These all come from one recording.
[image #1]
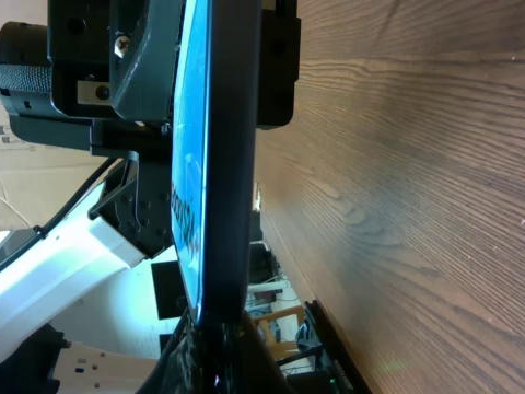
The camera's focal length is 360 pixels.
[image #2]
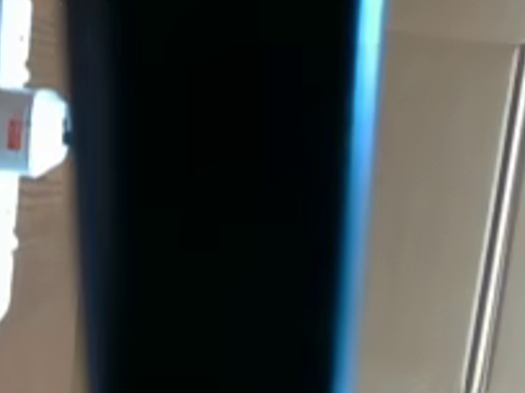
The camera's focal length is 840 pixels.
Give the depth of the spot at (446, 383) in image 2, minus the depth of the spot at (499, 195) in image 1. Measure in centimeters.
70.4 cm
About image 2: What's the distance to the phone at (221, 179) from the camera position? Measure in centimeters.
5.1 cm
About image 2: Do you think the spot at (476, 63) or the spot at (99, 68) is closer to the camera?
the spot at (99, 68)
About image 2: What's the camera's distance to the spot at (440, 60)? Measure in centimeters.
88.2 cm
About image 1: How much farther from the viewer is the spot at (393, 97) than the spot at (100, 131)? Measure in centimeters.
10.7 cm
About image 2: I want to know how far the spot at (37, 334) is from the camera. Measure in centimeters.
71.7 cm
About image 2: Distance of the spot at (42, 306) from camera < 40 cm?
no
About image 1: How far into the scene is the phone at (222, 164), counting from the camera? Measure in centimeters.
5.2 cm
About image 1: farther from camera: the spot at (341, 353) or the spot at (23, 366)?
the spot at (341, 353)
